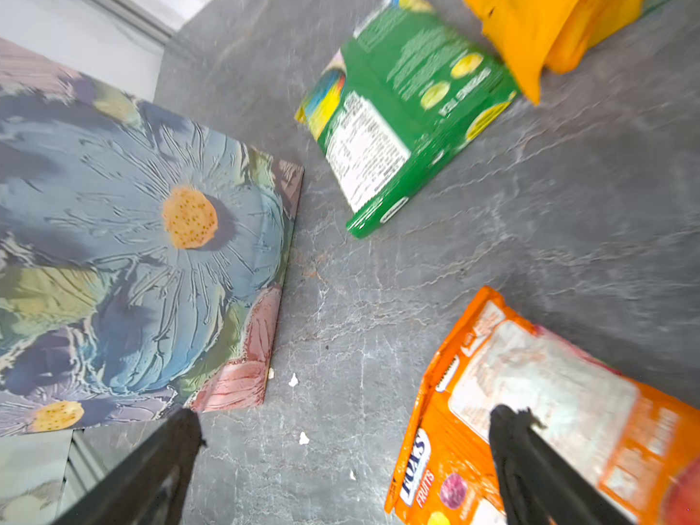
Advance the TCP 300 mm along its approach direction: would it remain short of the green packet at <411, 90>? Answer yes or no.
no
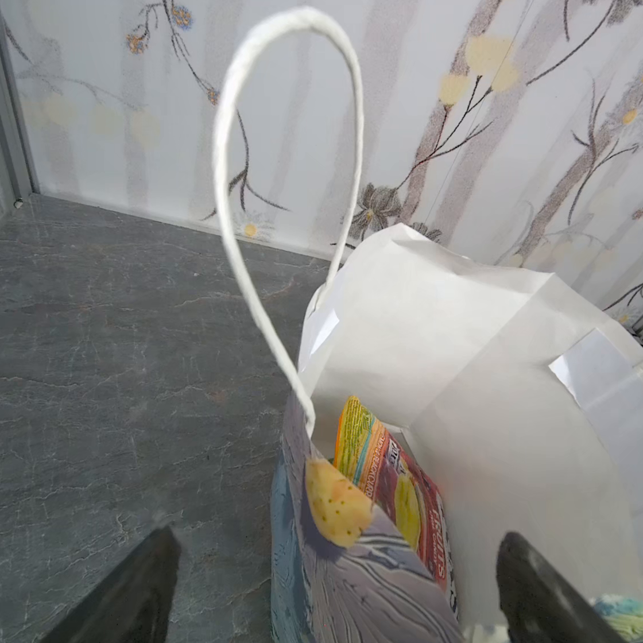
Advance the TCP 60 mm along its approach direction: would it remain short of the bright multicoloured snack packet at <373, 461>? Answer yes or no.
yes
